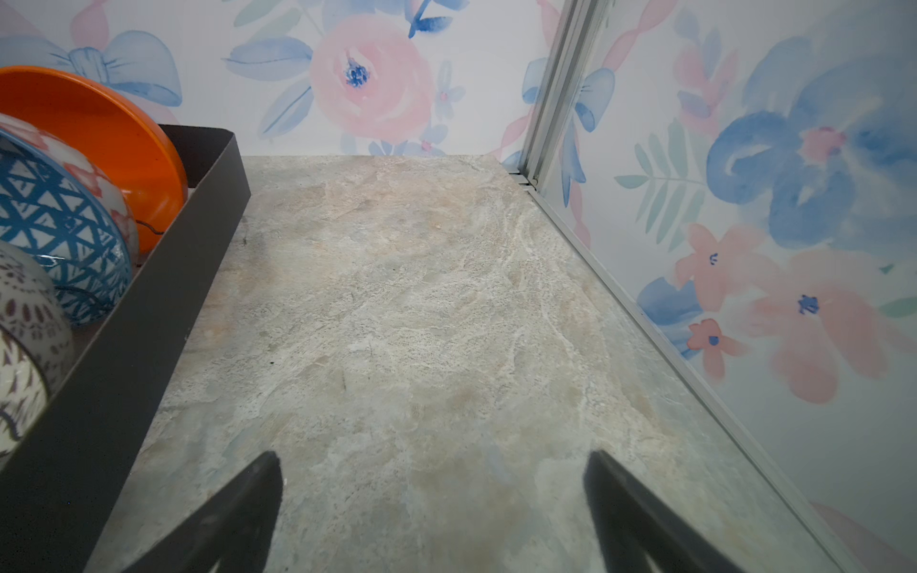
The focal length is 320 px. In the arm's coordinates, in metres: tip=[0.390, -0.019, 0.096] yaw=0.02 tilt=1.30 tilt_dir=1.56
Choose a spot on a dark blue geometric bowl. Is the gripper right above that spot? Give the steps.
Dark blue geometric bowl: pixel (55, 221)
Spot straight below the gripper: (410, 544)
Gap right in the picture ≈ -0.180 m
Gap up in the picture ≈ 0.101 m
Picture right, in the arm's axes = (cos(yaw), sin(yaw)) = (cos(0.02), sin(0.02)) = (1.000, 0.020)
Picture up, in the arm's axes = (-sin(yaw), cos(yaw)) = (-0.020, 1.000)
Move = gap right × picture right + gap up × picture up = -0.180 × (1.000, 0.020) + 0.101 × (-0.020, 1.000) = (-0.182, 0.097) m
Target = tip + move = (0.390, -0.019) + (-0.182, 0.097) = (0.208, 0.078) m
Distance to move = √((-0.182)² + 0.097²) = 0.206 m
Lined up (within 0.02 m)? 0.206 ≥ 0.02, so no
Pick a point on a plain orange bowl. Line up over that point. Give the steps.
Plain orange bowl: pixel (62, 102)
Spot straight below the gripper: (410, 544)
Gap right in the picture ≈ -0.232 m
Gap up in the picture ≈ 0.189 m
Picture right, in the arm's axes = (cos(yaw), sin(yaw)) = (cos(0.02), sin(0.02)) = (1.000, 0.020)
Picture up, in the arm's axes = (-sin(yaw), cos(yaw)) = (-0.020, 1.000)
Move = gap right × picture right + gap up × picture up = -0.232 × (1.000, 0.020) + 0.189 × (-0.020, 1.000) = (-0.236, 0.184) m
Target = tip + move = (0.390, -0.019) + (-0.236, 0.184) = (0.154, 0.165) m
Distance to move = √((-0.236)² + 0.184²) = 0.299 m
Lined up already (within 0.02 m)? 0.299 ≥ 0.02, so no
